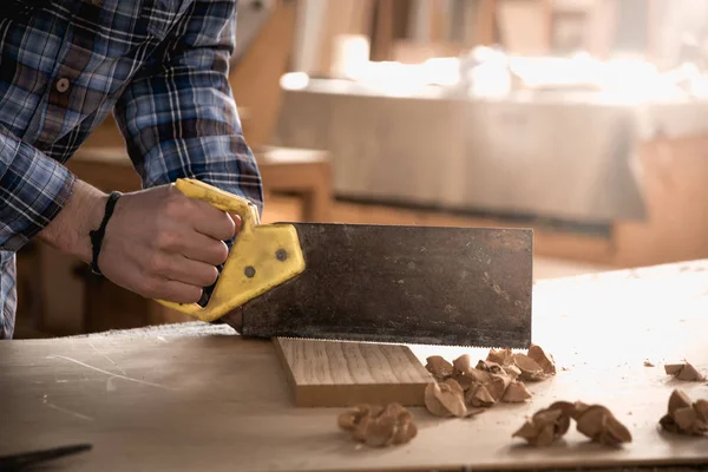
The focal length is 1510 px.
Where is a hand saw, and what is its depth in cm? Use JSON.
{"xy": [368, 282], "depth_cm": 141.0}
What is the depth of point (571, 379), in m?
1.364
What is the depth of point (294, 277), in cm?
141.4
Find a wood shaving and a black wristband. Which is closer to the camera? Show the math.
Wood shaving: at (583, 419), depth ≈ 120.6 cm
Black wristband: at (102, 231), depth ≈ 144.5 cm
Compare the depths: 120.6 < 144.5
Closer: wood shaving
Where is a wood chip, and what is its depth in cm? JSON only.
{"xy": [379, 425], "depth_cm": 119.5}
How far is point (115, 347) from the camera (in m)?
1.430
